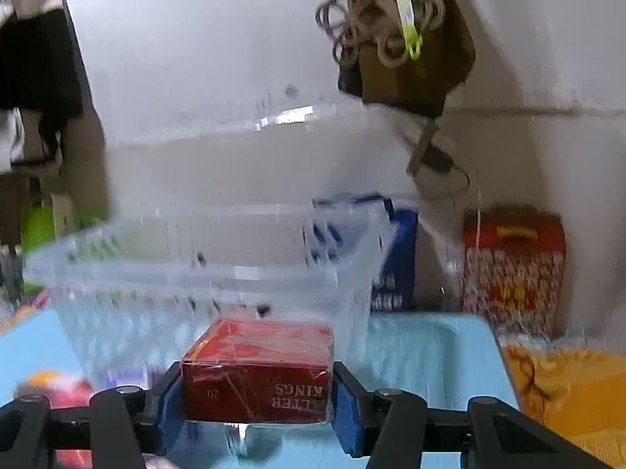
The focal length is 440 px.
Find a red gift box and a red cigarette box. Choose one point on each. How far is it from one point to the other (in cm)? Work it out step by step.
Red gift box: at (515, 270), depth: about 89.8 cm
Red cigarette box: at (257, 375), depth: about 11.9 cm
Offset in the image plane: about 60.5 cm
Depth offset = 89.8 - 11.9 = 77.9 cm
Straight-line distance = sqrt(offset in the image plane^2 + depth offset^2) = sqrt(60.5^2 + 77.9^2) = 98.6 cm
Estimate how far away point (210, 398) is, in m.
0.120
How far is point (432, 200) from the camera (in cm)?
97.7
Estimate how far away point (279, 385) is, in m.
0.119
